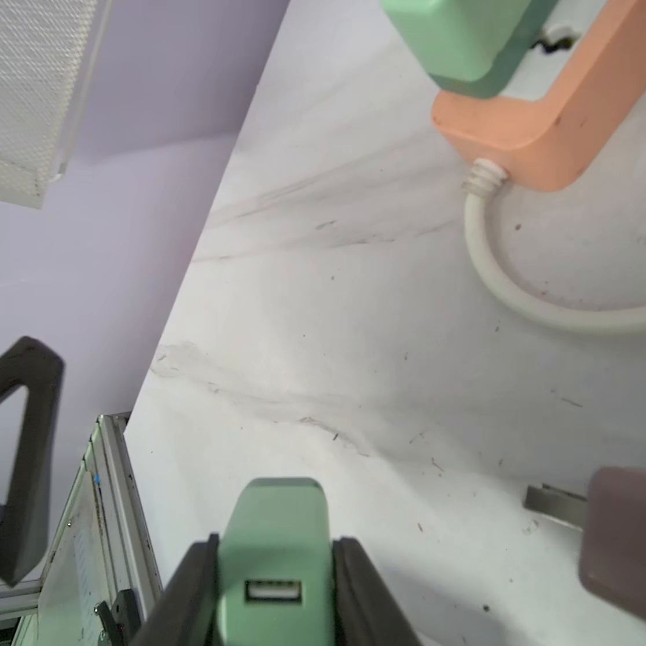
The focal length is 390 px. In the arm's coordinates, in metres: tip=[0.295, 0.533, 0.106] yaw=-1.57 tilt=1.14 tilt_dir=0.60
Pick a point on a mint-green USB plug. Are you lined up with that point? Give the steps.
Mint-green USB plug: pixel (278, 511)
Spot straight below the gripper: (274, 561)
Gap right in the image ≈ 0.003 m
Gap up in the image ≈ 0.010 m
Image right, in the arm's axes = (cos(yaw), sin(yaw)) = (cos(-1.57), sin(-1.57)) = (0.001, -1.000)
Image up, in the arm's axes = (-sin(yaw), cos(yaw)) = (1.000, 0.001)
Move = gap right * image right + gap up * image up = 0.003 * (0.001, -1.000) + 0.010 * (1.000, 0.001) = (0.010, -0.003) m
New position = tip + move = (0.295, 0.533) + (0.010, -0.003) = (0.305, 0.530) m
Distance to move = sqrt(0.010^2 + (-0.003)^2) = 0.010 m
Lined up (within 0.02 m)? 0.010 < 0.02, so yes
